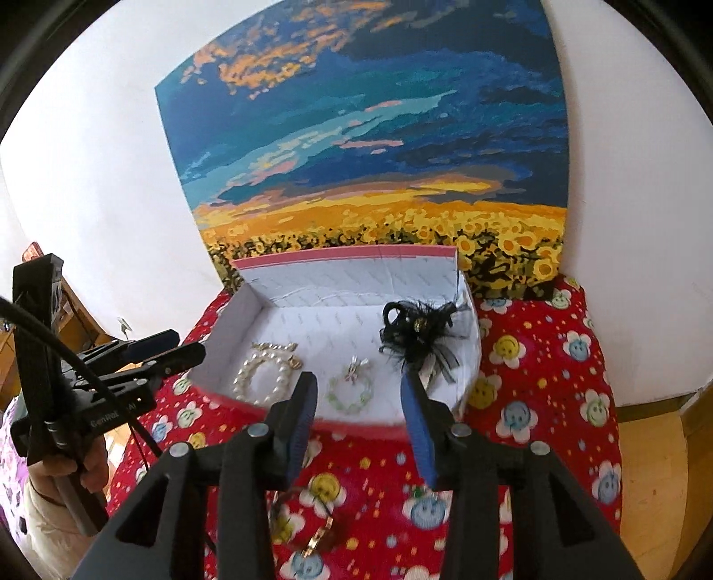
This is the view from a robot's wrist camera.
Is the surface at x=379, y=284 at a shallower depth than the surface at x=156, y=228? Yes or no?
Yes.
From the camera, how far is the surface at x=428, y=429?
8.1 cm.
How far apart, point to point, are the surface at x=166, y=154 and the surface at x=170, y=232?
18.0 cm.
